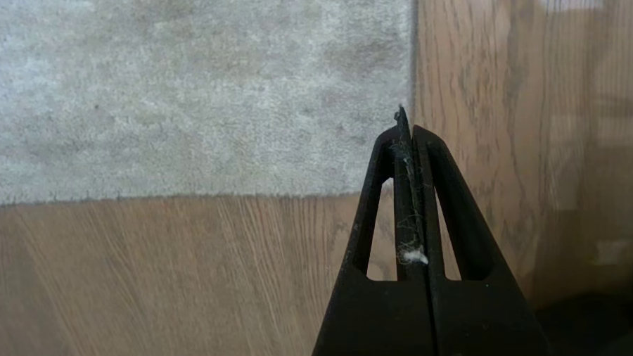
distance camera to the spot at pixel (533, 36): 42.8 centimetres
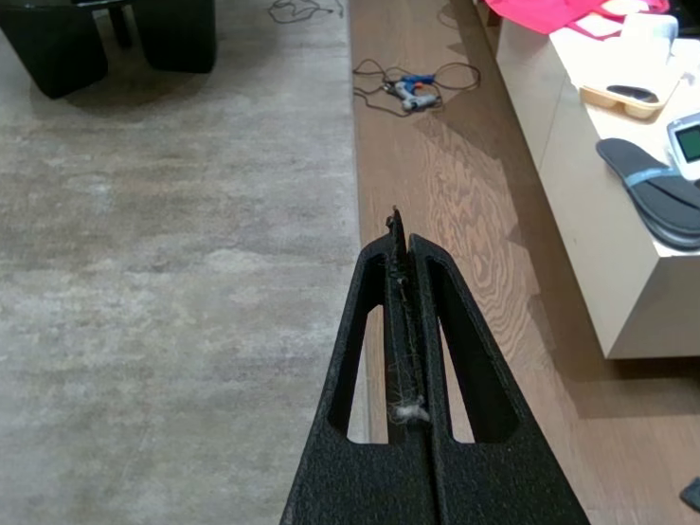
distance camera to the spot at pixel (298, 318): 138.9 centimetres
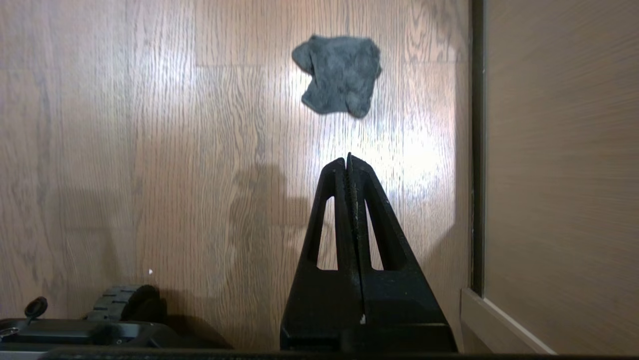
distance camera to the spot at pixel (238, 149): 58.0 centimetres
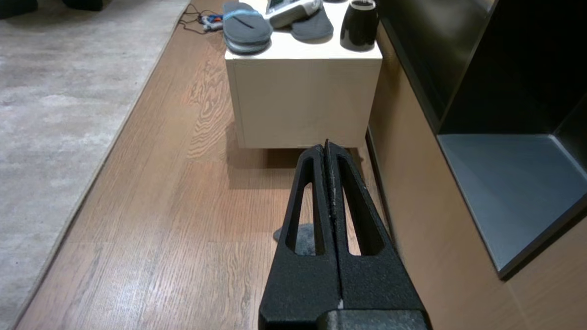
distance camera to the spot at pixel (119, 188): 97.4 centimetres
